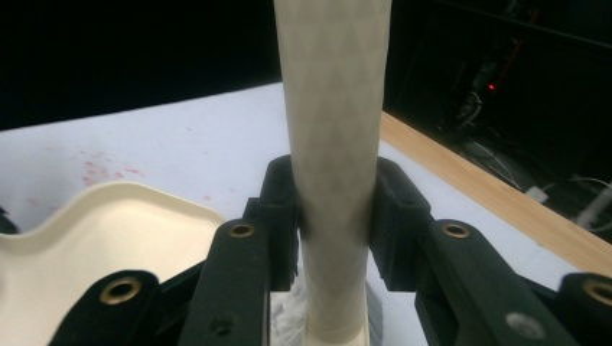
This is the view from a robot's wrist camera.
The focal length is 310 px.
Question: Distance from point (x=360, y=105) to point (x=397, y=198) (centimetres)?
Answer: 2.6

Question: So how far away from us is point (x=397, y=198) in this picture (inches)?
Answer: 3.2

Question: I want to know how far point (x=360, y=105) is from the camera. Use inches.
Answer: 2.8

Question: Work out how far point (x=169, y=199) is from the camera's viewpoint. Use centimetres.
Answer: 25.3

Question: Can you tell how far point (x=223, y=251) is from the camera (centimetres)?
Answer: 6.6

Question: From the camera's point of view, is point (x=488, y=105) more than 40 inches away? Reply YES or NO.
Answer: YES

